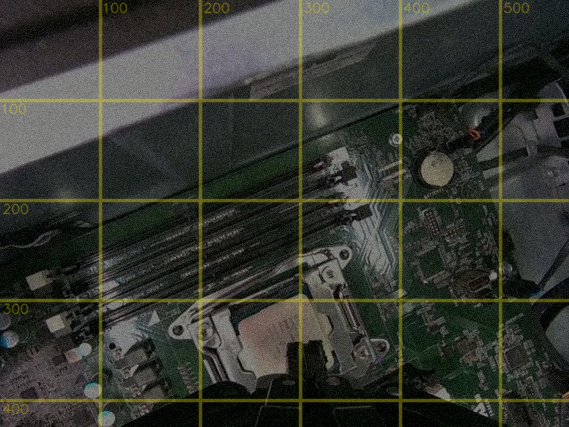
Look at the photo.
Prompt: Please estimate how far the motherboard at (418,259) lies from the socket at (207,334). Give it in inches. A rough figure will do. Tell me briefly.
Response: Somewhere around 5 inches.

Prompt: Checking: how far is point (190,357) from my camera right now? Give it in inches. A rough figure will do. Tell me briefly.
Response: The camera is 7 inches from point (190,357).

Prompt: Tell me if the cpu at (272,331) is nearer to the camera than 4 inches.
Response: no

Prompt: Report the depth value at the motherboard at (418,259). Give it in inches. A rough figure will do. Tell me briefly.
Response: Its depth is about 8 inches.

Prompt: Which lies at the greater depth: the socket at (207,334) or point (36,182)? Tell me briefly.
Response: It would be the socket at (207,334).

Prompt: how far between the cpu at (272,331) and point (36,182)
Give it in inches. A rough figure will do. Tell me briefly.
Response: 5 inches or so.

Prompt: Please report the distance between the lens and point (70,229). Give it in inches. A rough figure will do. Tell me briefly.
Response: It's 7 inches away.

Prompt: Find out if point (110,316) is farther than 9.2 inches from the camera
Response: no

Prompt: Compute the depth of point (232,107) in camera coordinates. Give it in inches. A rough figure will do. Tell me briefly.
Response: It's 3 inches away.

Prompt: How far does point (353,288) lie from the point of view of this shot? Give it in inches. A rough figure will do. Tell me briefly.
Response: I'd say 8 inches.

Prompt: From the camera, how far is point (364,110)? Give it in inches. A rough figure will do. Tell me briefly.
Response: Point (364,110) sits about 7 inches away.

